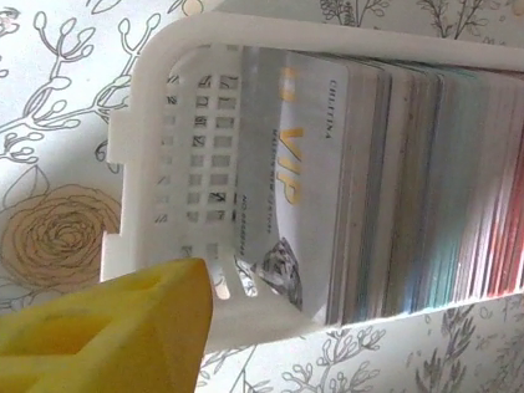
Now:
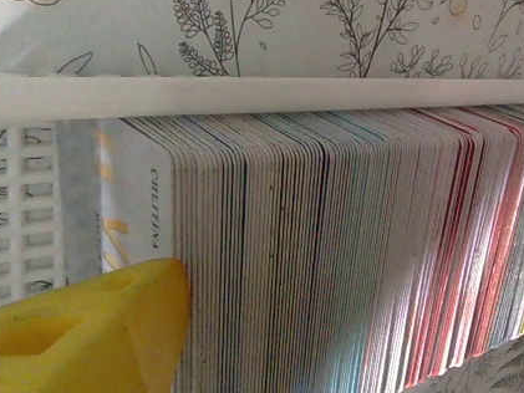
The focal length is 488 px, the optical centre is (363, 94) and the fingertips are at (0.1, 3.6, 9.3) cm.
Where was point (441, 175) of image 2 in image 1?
[516, 111]
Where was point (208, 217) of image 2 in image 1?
[366, 114]
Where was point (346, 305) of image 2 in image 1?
[448, 203]
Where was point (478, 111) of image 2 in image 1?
out of view
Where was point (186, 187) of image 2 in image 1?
[355, 90]
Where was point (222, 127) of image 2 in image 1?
[370, 62]
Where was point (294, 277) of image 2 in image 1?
[415, 171]
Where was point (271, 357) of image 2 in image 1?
[396, 232]
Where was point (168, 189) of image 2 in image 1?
[344, 92]
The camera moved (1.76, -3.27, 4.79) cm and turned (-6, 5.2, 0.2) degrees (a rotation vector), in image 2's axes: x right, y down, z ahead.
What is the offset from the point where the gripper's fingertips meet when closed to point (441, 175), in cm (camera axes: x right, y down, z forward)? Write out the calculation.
In image 1: (516, 111)
Lens distortion: small
Without the rotation = (516, 111) rotated by (6, -5.2, -0.2) degrees = (469, 60)
Disparity in y = 60 - 175 = -115 px
Pixels from centre = 60 - 94 = -34 px
Depth = (focal length * move down - pixels from centre * move ahead) / disparity = (488 * (-3.27) - (-34) * 4.79) / (-115) = (-1595.76 - (-162.86)) / (-115) = -1432.9 / (-115) = 12.5 cm
Right of the camera = (x - centre x) * depth / focal length = (441 - 363) * 12.5 / 488 = 2.0 cm
Down from the camera = (y - centre y) * depth / focal length = (175 - 94) * 12.5 / 488 = 2.1 cm
Offset = (right, down, depth) - fingertips = (2.0, 2.1, 12.5) - (0.1, 3.6, 9.3) = (1.9, -1.5, 3.2) cm
Would the fingertips close on that exact spot? no
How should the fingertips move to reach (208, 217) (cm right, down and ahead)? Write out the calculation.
In image 1: (366, 114)
Lens distortion: small
Without the rotation = (366, 114) rotated by (6, -5.2, -0.2) degrees = (322, 63)
Disparity in y = 63 - 217 = -154 px
Pixels from centre = 63 - 94 = -31 px
Depth = (focal length * move down - pixels from centre * move ahead) / disparity = (488 * (-3.27) - (-31) * 4.79) / (-154) = (-1595.76 - (-148.49)) / (-154) = -1447.27 / (-154) = 9.4 cm
Right of the camera = (x - centre x) * depth / focal length = (208 - 363) * 9.4 / 488 = -3.0 cm
Down from the camera = (y - centre y) * depth / focal length = (217 - 94) * 9.4 / 488 = 2.4 cm
Offset = (right, down, depth) - fingertips = (-3.0, 2.4, 9.4) - (0.1, 3.6, 9.3) = (-3.1, -1.2, 0.1) cm
Would the fingertips close on that exact spot? maybe
